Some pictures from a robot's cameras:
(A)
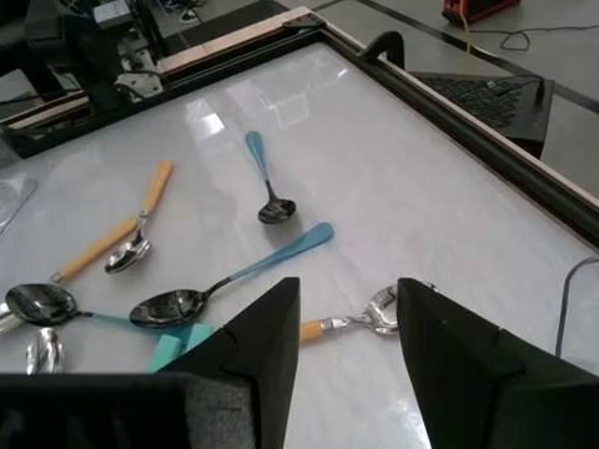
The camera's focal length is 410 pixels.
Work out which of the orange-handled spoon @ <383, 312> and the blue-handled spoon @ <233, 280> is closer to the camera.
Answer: The orange-handled spoon.
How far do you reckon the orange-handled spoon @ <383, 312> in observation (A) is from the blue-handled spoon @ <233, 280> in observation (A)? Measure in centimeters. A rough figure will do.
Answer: 15cm.
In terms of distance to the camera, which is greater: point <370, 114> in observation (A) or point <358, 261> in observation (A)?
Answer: Point <370, 114> in observation (A).
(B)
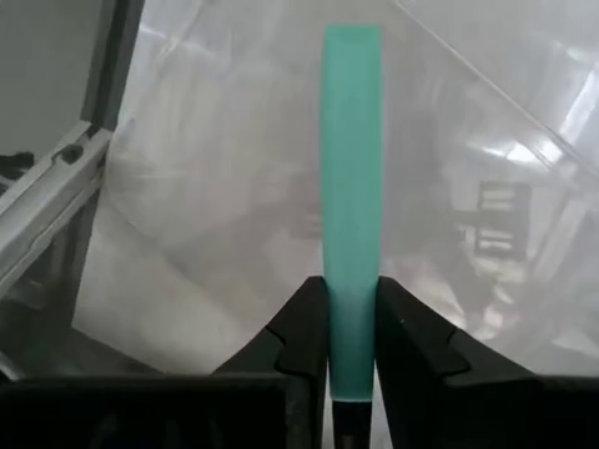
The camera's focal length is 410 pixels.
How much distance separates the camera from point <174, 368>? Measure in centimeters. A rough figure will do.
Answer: 21cm.
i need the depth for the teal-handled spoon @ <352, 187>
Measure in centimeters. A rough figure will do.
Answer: 9cm.
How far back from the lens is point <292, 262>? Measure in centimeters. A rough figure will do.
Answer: 18cm.
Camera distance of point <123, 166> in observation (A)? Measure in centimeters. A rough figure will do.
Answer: 56cm.
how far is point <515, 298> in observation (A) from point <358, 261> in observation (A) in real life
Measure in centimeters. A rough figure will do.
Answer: 13cm.
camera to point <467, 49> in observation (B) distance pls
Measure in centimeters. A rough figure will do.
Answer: 15cm.
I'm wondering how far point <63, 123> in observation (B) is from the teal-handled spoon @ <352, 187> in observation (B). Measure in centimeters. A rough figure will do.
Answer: 17cm.
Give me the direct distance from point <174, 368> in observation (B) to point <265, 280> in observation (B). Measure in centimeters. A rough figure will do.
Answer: 7cm.
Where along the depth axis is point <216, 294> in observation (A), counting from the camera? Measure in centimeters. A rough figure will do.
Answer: 38cm.
